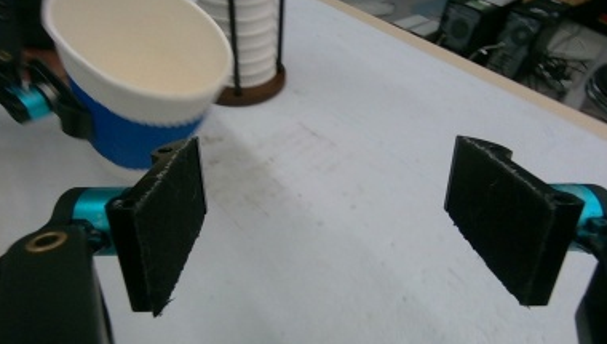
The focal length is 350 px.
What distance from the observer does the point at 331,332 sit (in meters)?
0.211

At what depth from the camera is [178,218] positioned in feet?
0.286

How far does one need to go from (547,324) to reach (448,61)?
1.137ft

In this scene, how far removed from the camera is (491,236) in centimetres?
9.0

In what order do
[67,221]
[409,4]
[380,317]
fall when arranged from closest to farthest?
[67,221] → [380,317] → [409,4]

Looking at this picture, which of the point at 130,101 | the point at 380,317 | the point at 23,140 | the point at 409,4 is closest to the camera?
the point at 130,101

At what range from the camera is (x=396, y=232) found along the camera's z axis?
0.266 m

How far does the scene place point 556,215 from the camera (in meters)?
0.070

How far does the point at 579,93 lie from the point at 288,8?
1531 mm

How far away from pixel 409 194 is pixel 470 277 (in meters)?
0.080

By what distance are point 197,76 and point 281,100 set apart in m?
0.200

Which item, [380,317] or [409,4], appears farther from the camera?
[409,4]

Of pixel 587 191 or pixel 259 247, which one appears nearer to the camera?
pixel 587 191

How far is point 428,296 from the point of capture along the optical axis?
0.232m

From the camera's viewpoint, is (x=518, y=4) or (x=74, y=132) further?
(x=518, y=4)

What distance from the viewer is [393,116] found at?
1.221 feet

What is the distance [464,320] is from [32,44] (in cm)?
30.0

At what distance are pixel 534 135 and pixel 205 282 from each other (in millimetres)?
353

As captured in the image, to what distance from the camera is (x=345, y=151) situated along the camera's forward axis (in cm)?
32.8

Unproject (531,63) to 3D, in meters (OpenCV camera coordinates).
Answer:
(1.061, -0.506, 1.631)

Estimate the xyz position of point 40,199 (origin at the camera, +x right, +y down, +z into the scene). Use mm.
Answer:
(-205, 21, 266)

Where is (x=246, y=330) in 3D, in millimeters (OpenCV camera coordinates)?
(-35, 96, 208)

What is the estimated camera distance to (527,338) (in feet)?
0.711
